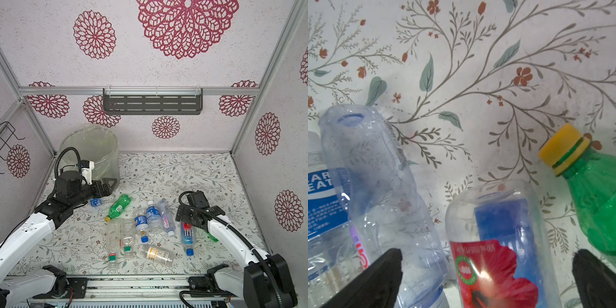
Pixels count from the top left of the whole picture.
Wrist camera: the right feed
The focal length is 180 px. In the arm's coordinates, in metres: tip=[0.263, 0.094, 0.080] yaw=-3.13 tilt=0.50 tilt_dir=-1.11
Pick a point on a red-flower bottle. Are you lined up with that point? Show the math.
Red-flower bottle: at (495, 265)
Going straight down, the gripper lands at: (492, 253)
Error right in the image ≈ 0.002 m
Error up in the image ≈ -0.007 m
Image right, in the arm's axes = (cos(yaw), sin(yaw)) = (cos(-3.13), sin(-3.13)) = (-1.000, -0.012)
Image up, in the arm's axes = (-sin(yaw), cos(yaw)) = (0.012, -1.000)
Move = error right × image right + error up × image up = 0.002 × (-1.000, -0.012) + (-0.007) × (0.012, -1.000) = (-0.002, 0.007) m
Goal = tip + move = (0.263, 0.094) + (-0.002, 0.007) = (0.261, 0.101) m
Length of the move = √((-0.002)² + 0.007²) = 0.007 m
Lined up (within 0.02 m)? 0.007 < 0.02, so yes
